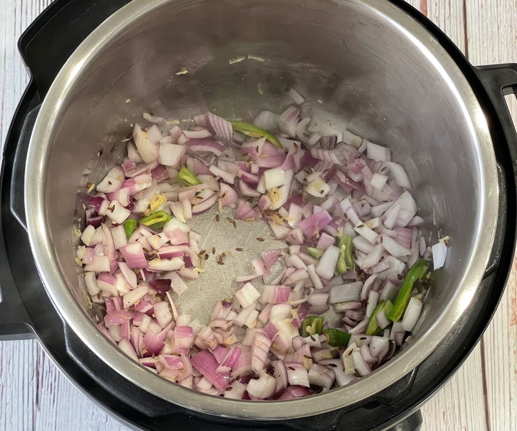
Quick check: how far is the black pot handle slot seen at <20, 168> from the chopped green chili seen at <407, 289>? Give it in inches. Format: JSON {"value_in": 8.3}
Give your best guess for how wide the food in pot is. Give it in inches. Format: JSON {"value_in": 8.1}
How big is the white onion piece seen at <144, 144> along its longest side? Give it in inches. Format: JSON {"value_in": 1.0}
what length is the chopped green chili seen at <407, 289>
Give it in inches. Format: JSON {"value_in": 1.5}
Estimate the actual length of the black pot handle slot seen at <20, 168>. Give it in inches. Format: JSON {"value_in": 2.3}
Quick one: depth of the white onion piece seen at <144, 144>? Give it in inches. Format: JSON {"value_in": 16.2}
